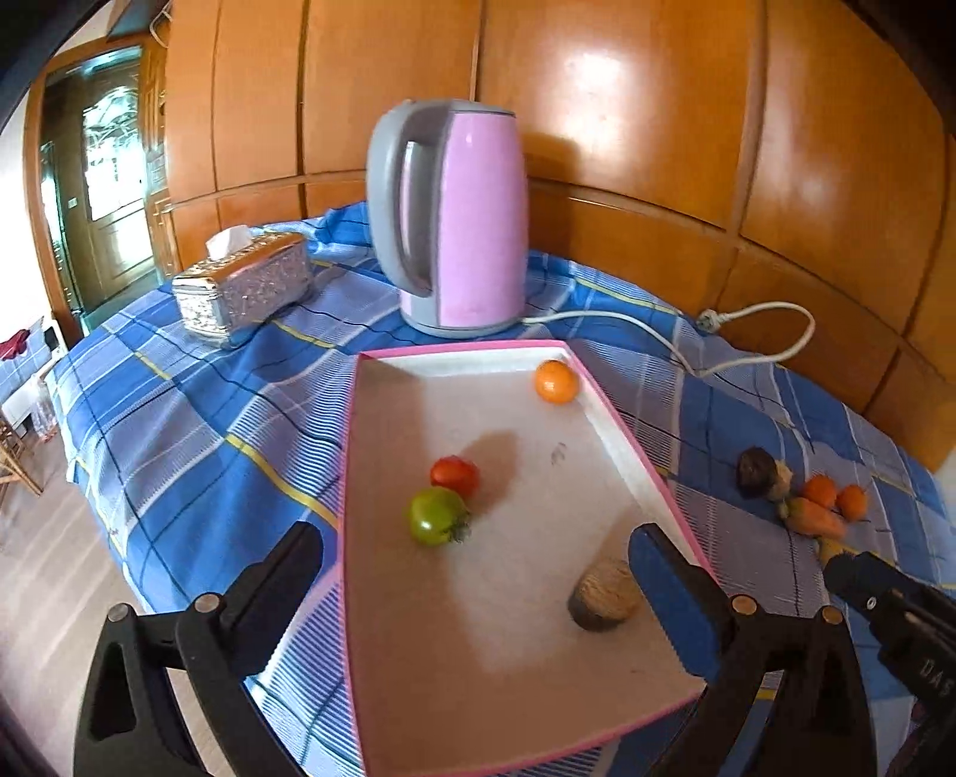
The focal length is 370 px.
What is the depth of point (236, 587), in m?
0.067
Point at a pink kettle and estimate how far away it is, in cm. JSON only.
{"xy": [446, 184], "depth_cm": 27.0}
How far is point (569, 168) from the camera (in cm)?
40.5
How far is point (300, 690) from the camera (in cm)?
12.8
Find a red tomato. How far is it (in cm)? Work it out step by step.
Pixel: (456, 473)
Endpoints: (433, 465), (478, 484)
Apparent span = √((478 − 433)² + (484 − 465)²) = 49 px
Physical span ≈ 2.9 cm
Distance from the camera = focal length × physical span ÷ apparent span = 370 × 2.9 ÷ 49 = 21.9 cm
